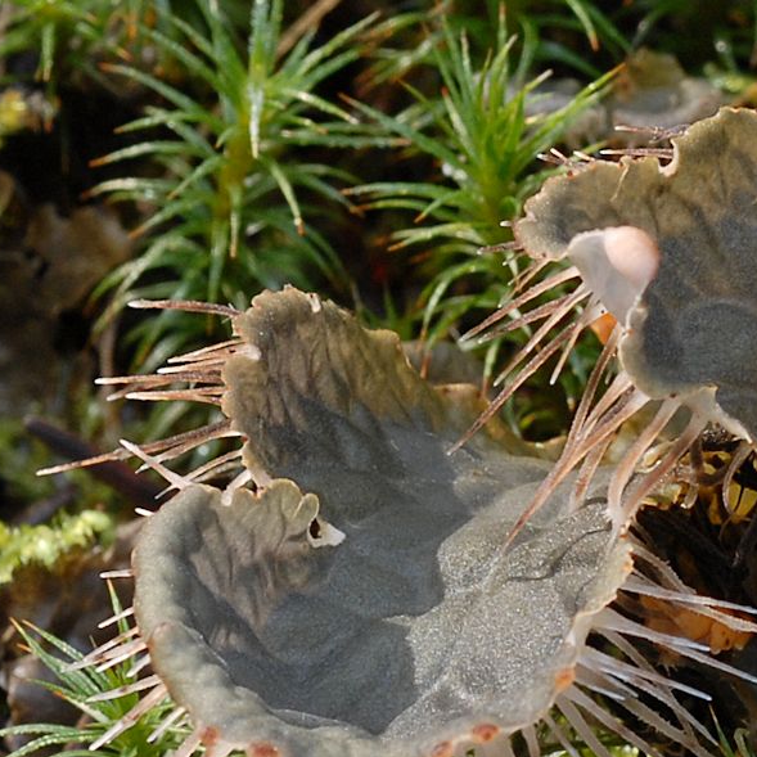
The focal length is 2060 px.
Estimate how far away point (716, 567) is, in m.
0.126
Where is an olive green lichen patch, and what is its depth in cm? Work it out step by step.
Position in the image: (365, 561)
Edge pixels: (226, 410), (531, 722)
Size in the image = √((531 - 226)² + (722 - 410)²) = 436 px
Actual size ≈ 2.5 cm
Distance from the camera = focal length × actual size / size in the image = 2060 × 2.5 / 436 = 11.8 cm
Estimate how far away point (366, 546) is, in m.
0.122
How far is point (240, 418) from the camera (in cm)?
12.0
